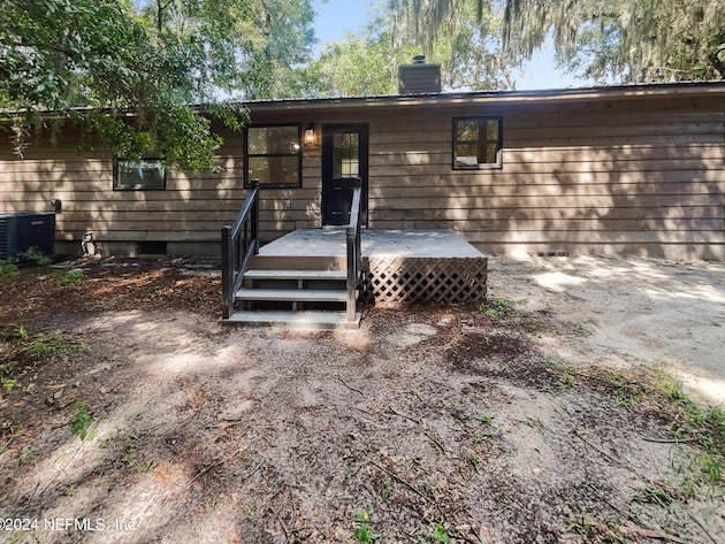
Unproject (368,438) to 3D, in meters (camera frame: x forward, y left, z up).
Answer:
(2.01, -0.03, -0.83)

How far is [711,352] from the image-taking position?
2.98 meters

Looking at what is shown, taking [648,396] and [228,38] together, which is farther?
[228,38]

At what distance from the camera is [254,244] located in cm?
450

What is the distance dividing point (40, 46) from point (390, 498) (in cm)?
415

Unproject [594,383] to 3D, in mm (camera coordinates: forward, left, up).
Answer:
(2551, -1454, -701)

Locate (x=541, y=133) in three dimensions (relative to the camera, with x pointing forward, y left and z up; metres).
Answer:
(6.92, -3.04, 2.35)

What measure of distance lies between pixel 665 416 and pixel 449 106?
5804 millimetres

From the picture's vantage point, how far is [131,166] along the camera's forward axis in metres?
8.05

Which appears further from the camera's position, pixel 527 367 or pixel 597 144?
pixel 597 144

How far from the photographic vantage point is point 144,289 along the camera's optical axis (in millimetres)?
5376

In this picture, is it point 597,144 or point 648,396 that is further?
point 597,144

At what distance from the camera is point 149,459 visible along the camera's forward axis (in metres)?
1.85

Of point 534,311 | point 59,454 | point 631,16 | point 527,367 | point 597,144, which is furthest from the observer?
point 631,16

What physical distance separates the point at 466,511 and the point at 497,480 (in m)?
0.24

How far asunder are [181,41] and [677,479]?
5535 millimetres

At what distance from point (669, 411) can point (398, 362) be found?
158 centimetres

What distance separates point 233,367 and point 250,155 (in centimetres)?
571

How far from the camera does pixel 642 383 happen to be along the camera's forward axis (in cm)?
253

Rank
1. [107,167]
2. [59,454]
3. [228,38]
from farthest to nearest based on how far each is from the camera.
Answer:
[107,167], [228,38], [59,454]

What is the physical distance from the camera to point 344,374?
275 cm

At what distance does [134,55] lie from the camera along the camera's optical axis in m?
3.87

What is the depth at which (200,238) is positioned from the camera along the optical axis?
7.88 meters
